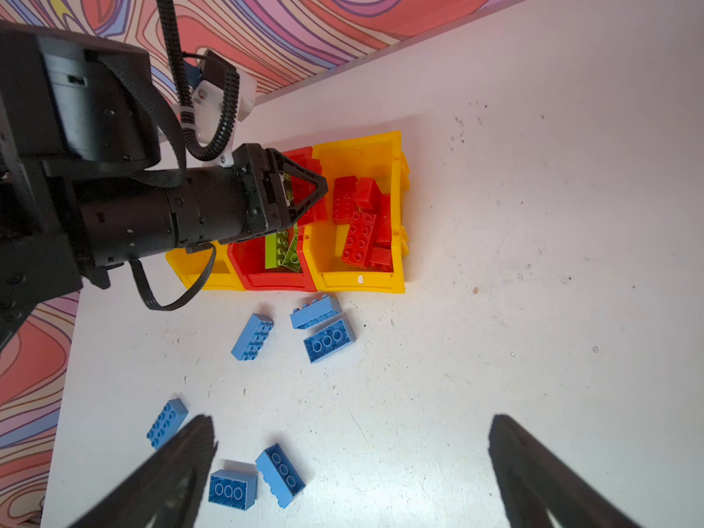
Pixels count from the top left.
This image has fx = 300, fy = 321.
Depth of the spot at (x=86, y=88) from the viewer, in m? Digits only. 0.144
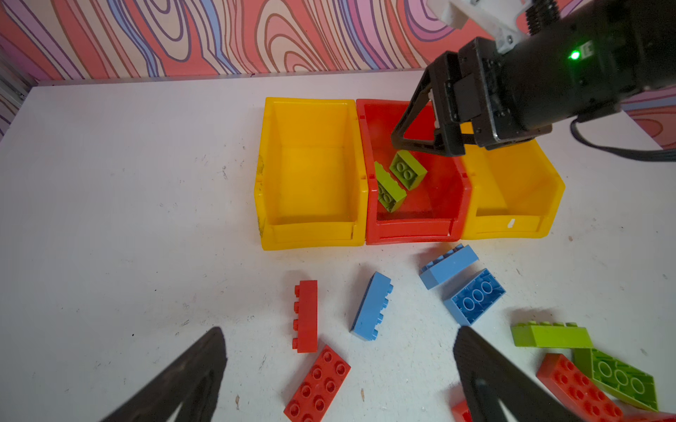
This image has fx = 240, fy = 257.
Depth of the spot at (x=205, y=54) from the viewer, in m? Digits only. 0.440
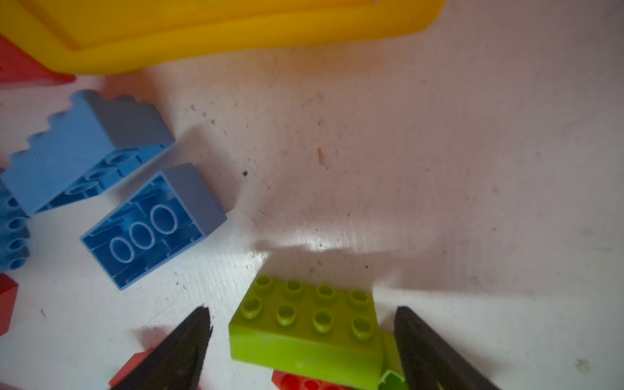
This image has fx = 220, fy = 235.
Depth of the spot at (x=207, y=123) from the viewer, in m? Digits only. 0.103
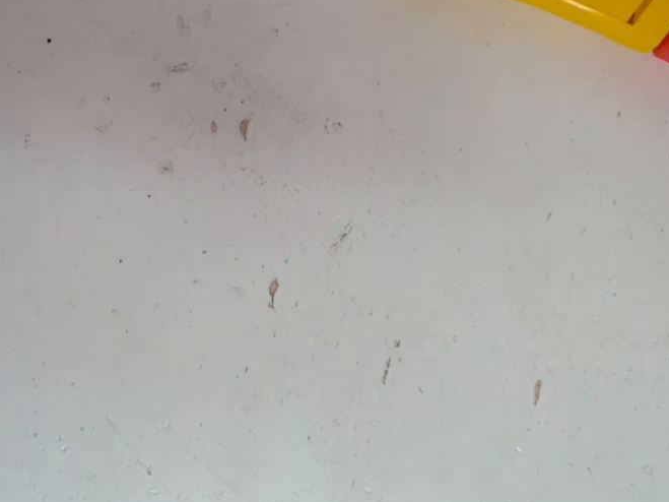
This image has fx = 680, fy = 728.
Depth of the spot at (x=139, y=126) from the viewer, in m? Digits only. 0.268
